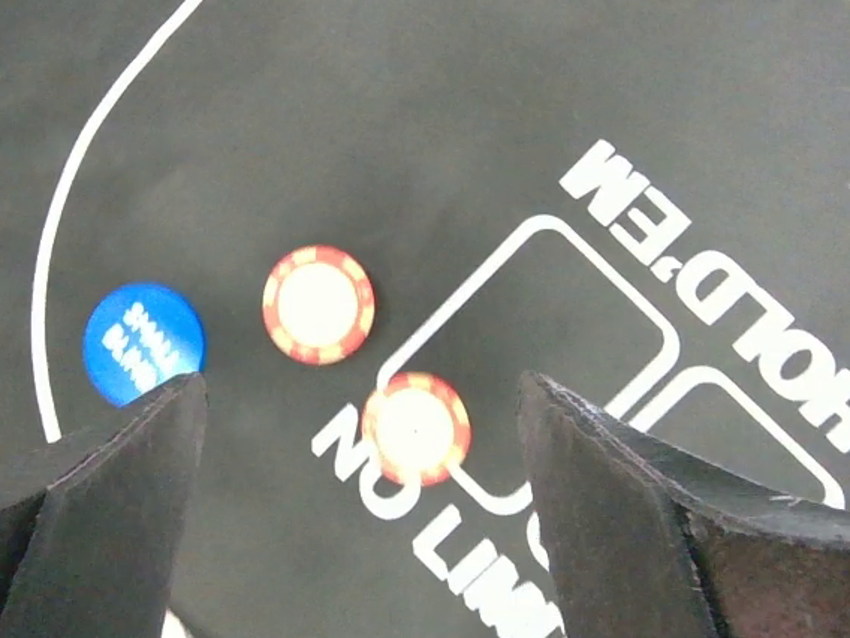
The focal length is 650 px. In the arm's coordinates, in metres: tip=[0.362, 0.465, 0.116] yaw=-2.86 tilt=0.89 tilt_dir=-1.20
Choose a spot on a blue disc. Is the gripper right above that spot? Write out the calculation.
Blue disc: at (142, 336)
Going straight down, the gripper lands at: (387, 398)
Gap right in the picture ≈ -0.095 m
Gap up in the picture ≈ 0.023 m
Picture right, in the arm's axes = (cos(yaw), sin(yaw)) = (cos(-2.86), sin(-2.86)) = (-0.961, -0.278)
Picture up, in the arm's axes = (-sin(yaw), cos(yaw)) = (0.278, -0.961)
Move = gap right × picture right + gap up × picture up = -0.095 × (-0.961, -0.278) + 0.023 × (0.278, -0.961) = (0.098, 0.004) m
New position = tip + move = (0.362, 0.465) + (0.098, 0.004) = (0.460, 0.469) m
Distance to move = √(0.098² + 0.004²) = 0.098 m
Lined up (within 0.02 m)? 0.098 ≥ 0.02, so no
